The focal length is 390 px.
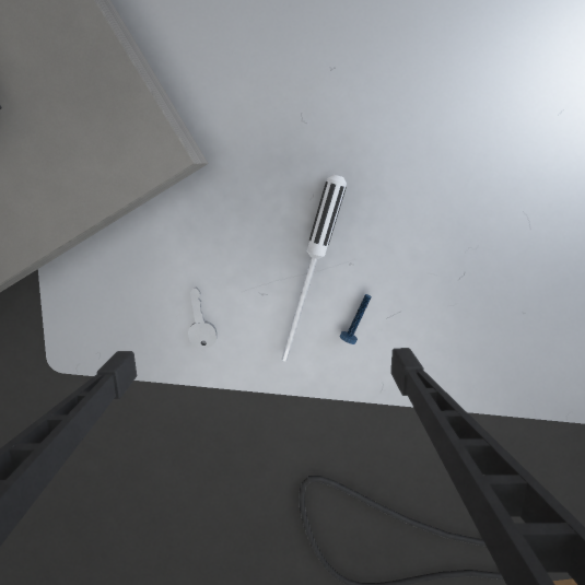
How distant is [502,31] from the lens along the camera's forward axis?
21.8cm

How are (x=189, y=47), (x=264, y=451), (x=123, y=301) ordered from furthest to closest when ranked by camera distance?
(x=264, y=451) → (x=123, y=301) → (x=189, y=47)

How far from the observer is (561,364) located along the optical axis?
0.933 ft

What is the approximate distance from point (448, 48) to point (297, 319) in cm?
18.2

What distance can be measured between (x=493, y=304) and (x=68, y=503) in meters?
0.367

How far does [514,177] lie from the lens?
0.243 m

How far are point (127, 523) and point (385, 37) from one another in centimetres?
40.4

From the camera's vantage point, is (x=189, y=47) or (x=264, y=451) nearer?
(x=189, y=47)

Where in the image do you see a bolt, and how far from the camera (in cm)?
(355,322), 26.5 cm

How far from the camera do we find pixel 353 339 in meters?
0.267

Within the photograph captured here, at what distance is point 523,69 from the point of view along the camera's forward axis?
225mm

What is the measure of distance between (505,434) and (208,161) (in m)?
0.294

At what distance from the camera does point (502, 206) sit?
0.817 feet

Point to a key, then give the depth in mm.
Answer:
(200, 325), 271 mm

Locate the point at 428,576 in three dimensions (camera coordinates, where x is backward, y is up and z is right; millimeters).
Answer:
(-347, -248, 118)

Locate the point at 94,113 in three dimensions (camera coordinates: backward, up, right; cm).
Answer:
(-19.9, 9.2, -10.2)

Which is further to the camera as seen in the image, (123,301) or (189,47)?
(123,301)

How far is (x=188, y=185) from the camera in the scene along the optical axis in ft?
0.801

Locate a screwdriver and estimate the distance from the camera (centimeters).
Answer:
(318, 242), 24.3 centimeters

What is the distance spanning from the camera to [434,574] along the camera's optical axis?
34.7 cm
